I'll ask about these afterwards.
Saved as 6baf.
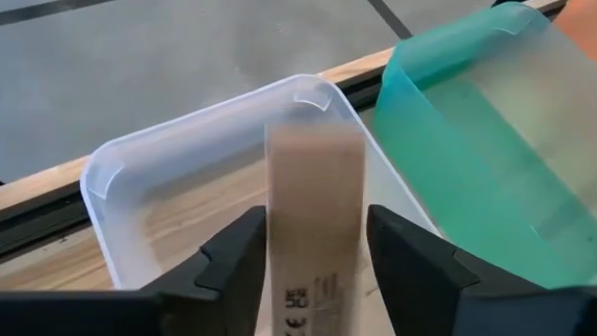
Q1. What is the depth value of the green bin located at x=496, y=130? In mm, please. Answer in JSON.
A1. {"value_mm": 260}

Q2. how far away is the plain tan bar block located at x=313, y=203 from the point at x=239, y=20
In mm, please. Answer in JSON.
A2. {"value_mm": 1493}

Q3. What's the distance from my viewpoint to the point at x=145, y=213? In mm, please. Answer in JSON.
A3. {"value_mm": 192}

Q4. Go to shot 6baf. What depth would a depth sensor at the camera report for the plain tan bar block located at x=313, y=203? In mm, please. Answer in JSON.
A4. {"value_mm": 99}

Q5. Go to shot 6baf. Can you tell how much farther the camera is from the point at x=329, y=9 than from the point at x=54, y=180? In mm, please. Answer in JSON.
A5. {"value_mm": 1339}

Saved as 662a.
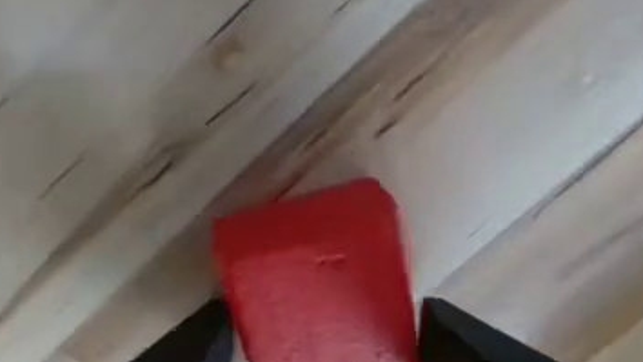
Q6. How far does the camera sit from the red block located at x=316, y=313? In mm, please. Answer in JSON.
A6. {"value_mm": 89}

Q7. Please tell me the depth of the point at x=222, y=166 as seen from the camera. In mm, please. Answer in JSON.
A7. {"value_mm": 91}

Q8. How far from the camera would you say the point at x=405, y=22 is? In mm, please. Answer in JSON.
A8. {"value_mm": 89}

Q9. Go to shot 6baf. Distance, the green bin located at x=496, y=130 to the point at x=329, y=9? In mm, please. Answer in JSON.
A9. {"value_mm": 1444}

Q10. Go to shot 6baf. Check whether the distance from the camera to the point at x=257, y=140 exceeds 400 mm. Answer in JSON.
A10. {"value": false}

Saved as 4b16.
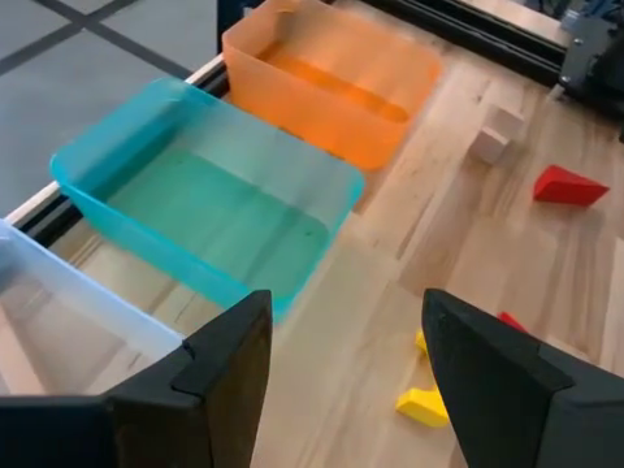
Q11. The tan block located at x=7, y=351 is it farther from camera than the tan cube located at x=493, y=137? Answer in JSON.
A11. {"value": false}

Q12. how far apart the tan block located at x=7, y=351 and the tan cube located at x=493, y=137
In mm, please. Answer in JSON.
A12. {"value_mm": 431}

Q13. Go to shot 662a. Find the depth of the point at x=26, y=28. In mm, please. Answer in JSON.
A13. {"value_mm": 77}

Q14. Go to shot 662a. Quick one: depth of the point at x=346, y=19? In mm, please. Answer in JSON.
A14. {"value_mm": 87}

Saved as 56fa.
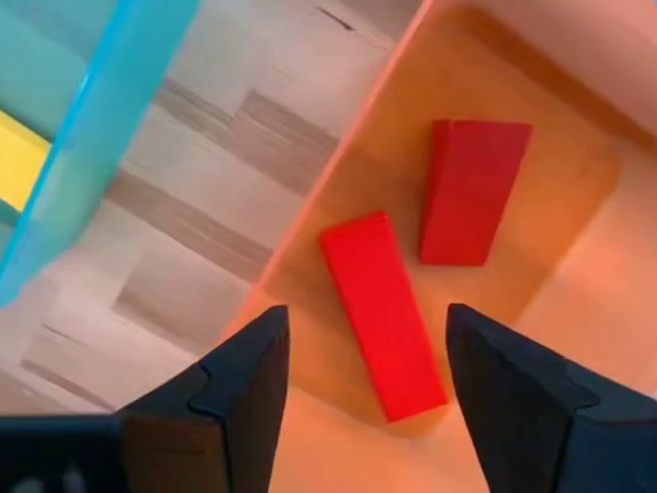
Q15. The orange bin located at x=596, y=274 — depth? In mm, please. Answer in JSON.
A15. {"value_mm": 201}

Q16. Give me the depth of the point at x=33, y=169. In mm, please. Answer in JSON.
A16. {"value_mm": 166}

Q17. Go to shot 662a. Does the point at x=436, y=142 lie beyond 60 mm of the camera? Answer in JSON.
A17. {"value": true}

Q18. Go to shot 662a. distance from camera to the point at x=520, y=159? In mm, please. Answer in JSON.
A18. {"value_mm": 103}

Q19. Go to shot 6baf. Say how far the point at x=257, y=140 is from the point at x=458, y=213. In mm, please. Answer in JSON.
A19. {"value_mm": 127}

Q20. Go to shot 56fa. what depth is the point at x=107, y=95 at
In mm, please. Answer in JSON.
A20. {"value_mm": 127}

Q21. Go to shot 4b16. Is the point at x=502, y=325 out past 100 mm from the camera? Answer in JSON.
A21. {"value": false}

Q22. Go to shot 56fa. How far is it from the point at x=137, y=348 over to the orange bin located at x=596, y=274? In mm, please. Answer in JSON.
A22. {"value_mm": 212}

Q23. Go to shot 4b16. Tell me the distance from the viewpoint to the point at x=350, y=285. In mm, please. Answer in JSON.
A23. {"value_mm": 331}

